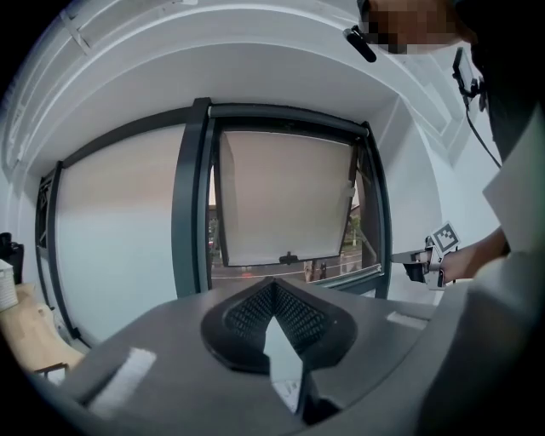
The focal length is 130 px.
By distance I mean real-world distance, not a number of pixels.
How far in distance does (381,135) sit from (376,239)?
576 mm

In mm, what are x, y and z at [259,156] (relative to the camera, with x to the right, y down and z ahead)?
(-67, -312, 631)

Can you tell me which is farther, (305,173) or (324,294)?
(305,173)

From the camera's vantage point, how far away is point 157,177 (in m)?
0.45

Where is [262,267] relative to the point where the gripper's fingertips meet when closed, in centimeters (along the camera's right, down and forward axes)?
(-7.0, 28.3, 69.0)

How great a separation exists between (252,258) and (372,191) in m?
0.80

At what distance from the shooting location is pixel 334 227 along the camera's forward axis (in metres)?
0.82

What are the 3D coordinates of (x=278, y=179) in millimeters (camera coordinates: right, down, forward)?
(31, -201, 680)

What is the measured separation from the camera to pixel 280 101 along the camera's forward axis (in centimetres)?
51.1

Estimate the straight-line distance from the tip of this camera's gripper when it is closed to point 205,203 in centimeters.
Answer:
40.8

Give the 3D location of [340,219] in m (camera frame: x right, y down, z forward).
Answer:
(0.459, 0.021, 0.811)

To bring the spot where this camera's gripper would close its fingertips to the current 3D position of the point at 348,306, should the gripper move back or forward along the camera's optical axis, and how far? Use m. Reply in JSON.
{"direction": "back", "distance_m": 0.056}

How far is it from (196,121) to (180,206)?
0.36m

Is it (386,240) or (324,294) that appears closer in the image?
(324,294)

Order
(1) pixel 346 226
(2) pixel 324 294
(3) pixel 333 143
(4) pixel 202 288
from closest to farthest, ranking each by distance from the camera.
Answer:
(2) pixel 324 294
(4) pixel 202 288
(3) pixel 333 143
(1) pixel 346 226

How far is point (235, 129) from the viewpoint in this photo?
54.6 cm

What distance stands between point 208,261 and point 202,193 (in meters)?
0.24

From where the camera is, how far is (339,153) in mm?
688

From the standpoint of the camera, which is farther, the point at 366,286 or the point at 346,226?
the point at 346,226

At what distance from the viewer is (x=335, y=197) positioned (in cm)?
76.2

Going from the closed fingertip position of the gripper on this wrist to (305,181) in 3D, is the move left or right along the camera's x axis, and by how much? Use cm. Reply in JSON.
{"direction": "right", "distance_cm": 18.0}

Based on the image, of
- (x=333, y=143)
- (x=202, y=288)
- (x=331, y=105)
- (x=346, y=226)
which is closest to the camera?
(x=202, y=288)

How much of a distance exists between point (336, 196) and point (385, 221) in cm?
32.2

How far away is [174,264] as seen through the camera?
1.165 feet

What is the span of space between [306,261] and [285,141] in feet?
2.45

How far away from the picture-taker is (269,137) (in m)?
0.61

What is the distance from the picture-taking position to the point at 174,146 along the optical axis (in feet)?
1.49
